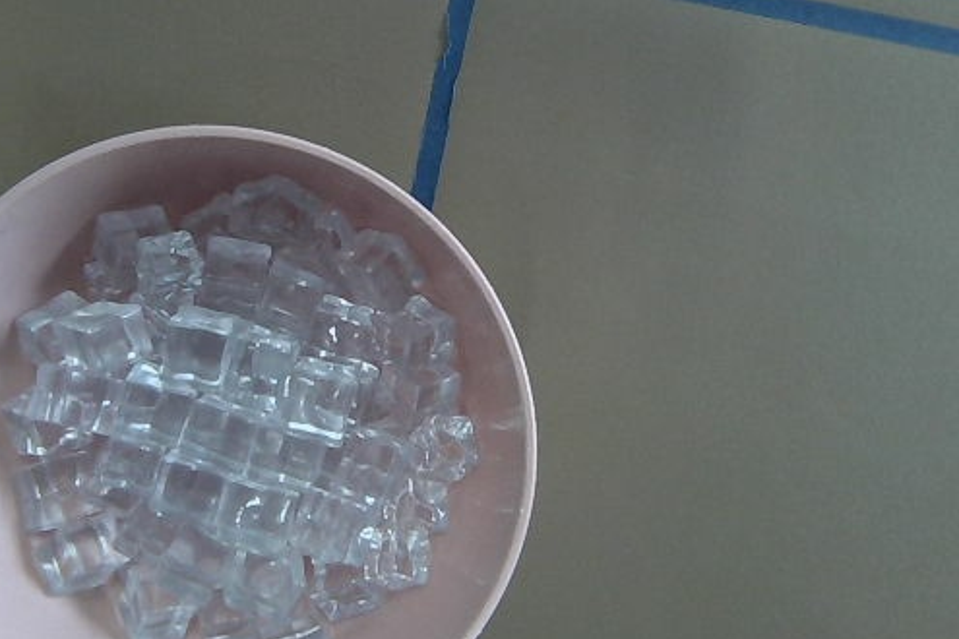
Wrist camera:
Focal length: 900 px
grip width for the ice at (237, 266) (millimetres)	21
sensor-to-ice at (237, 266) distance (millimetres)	323
